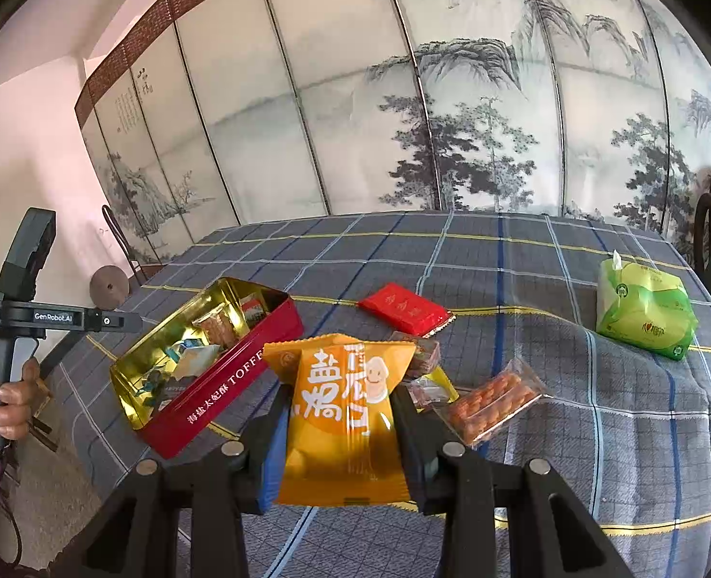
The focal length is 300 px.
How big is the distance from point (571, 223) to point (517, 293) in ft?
1.03

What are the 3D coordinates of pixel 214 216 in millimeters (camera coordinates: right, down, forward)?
(-777, -418, 1498)

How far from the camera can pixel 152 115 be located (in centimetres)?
118.7

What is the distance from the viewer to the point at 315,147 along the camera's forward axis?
1.13m

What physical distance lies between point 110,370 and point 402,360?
0.40 meters

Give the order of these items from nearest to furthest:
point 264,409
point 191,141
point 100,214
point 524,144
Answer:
point 264,409, point 524,144, point 191,141, point 100,214

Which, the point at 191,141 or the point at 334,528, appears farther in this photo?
the point at 191,141

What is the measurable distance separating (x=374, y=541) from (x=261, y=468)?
0.502 ft

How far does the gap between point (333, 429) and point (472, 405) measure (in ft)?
0.54

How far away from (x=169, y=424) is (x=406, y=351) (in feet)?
0.82

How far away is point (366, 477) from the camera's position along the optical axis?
0.275 feet

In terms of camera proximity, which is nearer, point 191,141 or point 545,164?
point 545,164

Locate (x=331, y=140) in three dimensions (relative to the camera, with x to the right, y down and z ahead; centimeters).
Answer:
(-9.0, -60.0, 108.7)

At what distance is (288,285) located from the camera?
0.48 metres

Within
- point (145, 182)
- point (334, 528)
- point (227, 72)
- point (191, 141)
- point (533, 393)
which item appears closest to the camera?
point (334, 528)

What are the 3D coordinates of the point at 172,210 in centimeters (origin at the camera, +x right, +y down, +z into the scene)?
(-115.0, -52.9, 158.2)

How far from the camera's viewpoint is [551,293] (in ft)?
1.08

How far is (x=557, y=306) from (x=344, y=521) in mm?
331

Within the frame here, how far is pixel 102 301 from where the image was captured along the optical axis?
91.63 inches

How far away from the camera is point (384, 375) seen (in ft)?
0.36

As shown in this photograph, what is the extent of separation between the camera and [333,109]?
3.269 ft

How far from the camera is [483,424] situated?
0.20 metres

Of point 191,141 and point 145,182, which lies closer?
point 191,141
